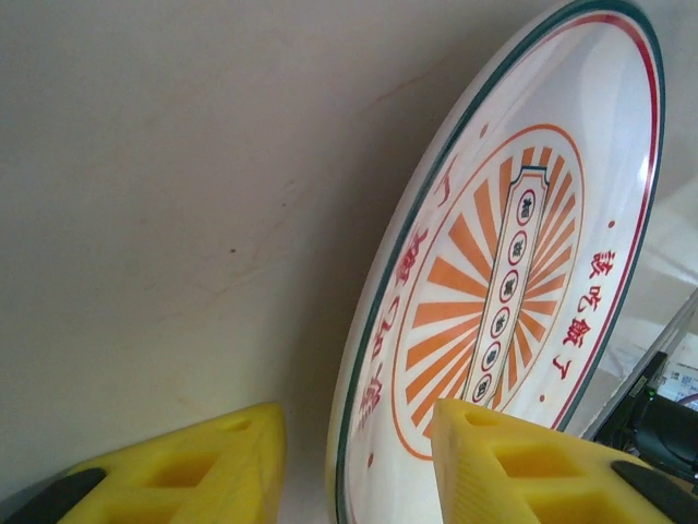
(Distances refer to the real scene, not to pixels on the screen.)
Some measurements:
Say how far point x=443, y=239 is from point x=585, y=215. 0.097 metres
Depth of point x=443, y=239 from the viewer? 0.110 metres
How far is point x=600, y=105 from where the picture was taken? 0.143 metres
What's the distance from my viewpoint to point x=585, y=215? 0.173 metres
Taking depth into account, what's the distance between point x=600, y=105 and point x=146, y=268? 0.150 metres
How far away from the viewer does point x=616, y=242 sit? 0.199 metres
